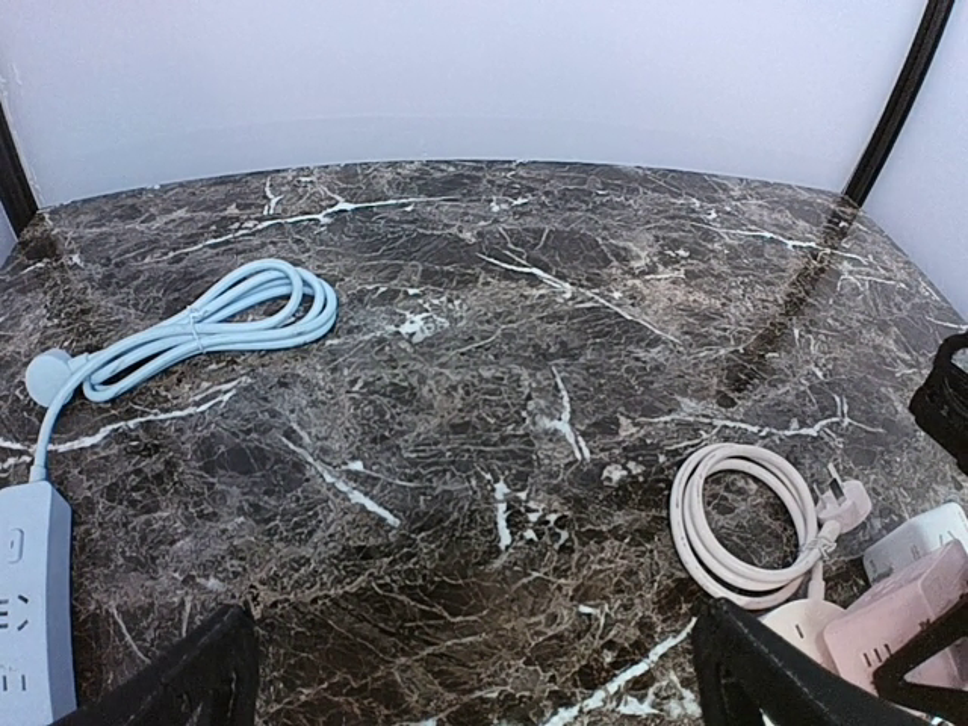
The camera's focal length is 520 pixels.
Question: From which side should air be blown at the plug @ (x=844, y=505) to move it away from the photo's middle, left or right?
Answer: left

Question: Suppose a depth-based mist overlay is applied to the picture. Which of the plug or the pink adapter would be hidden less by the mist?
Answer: the pink adapter

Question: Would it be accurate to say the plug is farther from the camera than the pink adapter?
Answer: yes

